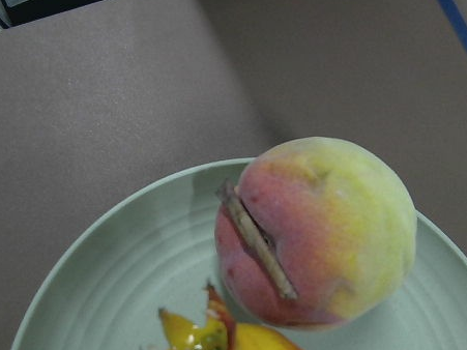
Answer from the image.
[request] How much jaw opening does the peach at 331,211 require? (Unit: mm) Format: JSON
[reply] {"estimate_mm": 78}
